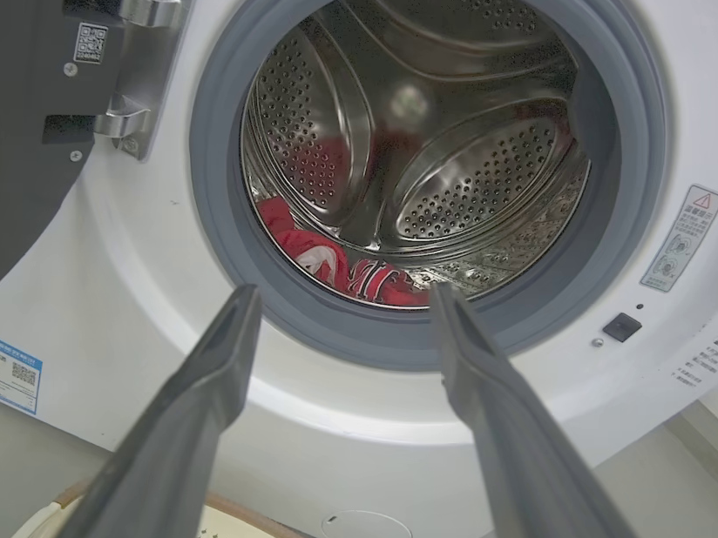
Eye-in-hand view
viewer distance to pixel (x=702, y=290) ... 327 mm
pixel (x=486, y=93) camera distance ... 637 mm
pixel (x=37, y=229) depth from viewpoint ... 281 mm
